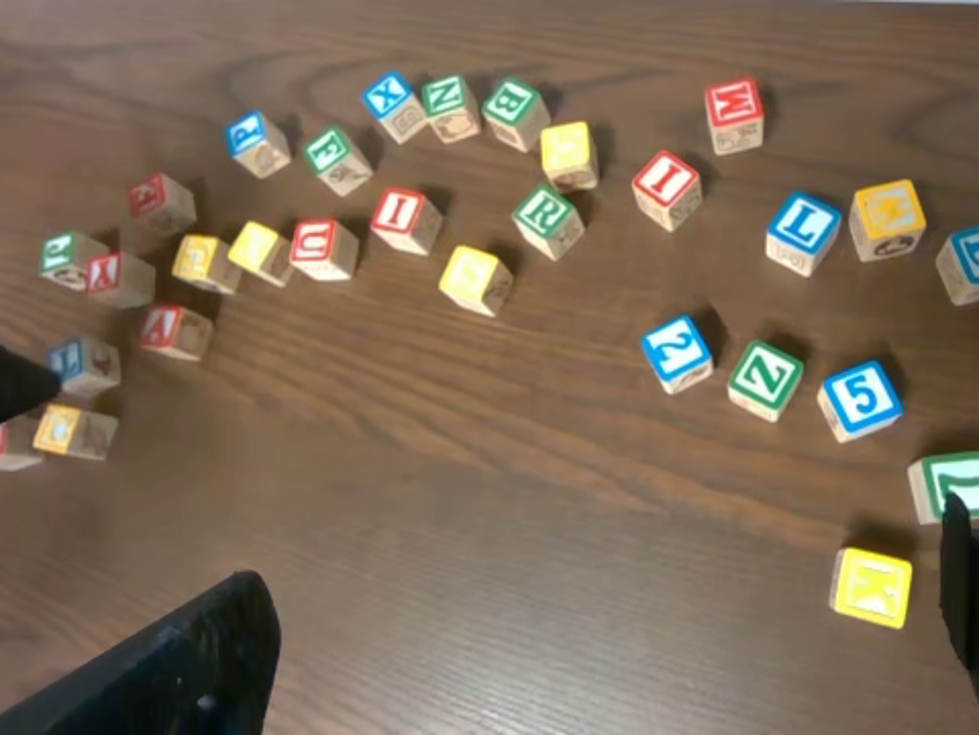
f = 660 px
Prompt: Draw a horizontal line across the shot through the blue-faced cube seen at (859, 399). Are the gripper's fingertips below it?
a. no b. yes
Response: b

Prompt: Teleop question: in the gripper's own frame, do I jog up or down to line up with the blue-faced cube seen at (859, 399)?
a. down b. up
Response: a

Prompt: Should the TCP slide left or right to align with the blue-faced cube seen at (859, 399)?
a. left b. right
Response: b

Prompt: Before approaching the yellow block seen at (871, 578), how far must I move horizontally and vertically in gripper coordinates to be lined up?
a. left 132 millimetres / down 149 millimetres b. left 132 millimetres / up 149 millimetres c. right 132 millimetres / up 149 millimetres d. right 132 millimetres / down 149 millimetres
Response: d

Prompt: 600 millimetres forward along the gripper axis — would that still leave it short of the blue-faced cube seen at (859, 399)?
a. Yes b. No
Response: b

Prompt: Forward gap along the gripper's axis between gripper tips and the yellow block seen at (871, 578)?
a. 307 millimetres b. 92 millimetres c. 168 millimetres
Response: c

